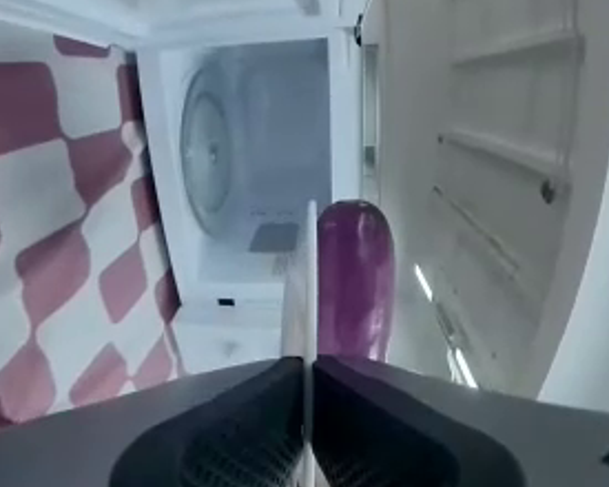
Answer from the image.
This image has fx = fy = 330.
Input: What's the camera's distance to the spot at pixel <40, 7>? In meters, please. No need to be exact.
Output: I'd estimate 0.15 meters.
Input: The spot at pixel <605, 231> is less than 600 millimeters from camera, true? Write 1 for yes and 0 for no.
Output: 0
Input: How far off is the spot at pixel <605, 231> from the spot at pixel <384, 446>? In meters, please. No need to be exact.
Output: roughly 1.71 meters
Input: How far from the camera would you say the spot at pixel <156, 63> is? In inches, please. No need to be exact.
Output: Close to 12 inches.
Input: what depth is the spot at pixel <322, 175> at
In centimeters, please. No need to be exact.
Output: Depth: 59 centimeters.
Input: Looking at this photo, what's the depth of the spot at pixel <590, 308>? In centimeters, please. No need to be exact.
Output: Around 136 centimeters.
